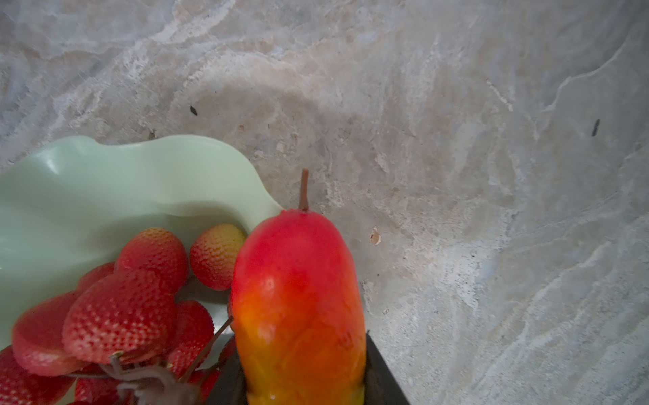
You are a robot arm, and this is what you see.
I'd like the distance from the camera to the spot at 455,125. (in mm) 163 millimeters
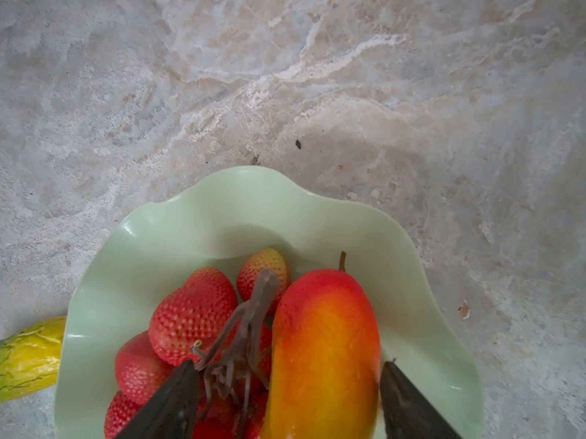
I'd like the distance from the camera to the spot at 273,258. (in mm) 146 millimeters
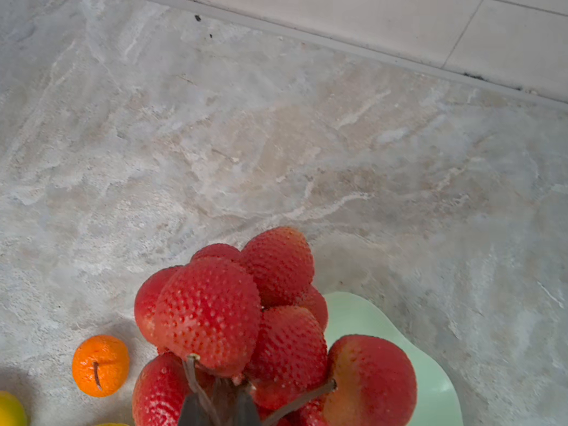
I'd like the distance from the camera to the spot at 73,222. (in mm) 367 millimeters
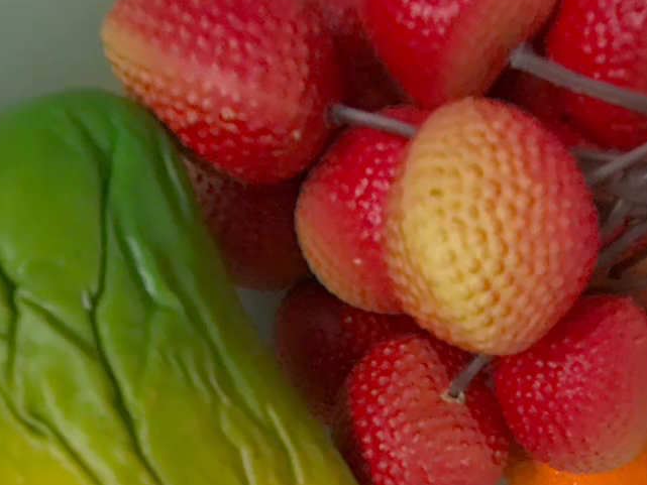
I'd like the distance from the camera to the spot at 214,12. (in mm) 133 millimeters
